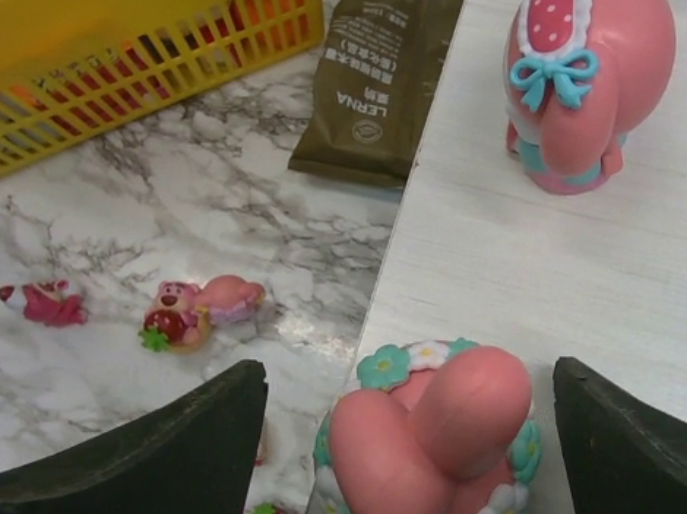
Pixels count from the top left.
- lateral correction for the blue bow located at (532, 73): right
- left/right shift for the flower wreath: left by 0.1 inches
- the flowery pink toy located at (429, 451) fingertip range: 2.2 inches
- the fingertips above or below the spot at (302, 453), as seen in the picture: above
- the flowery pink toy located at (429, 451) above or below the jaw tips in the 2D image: below
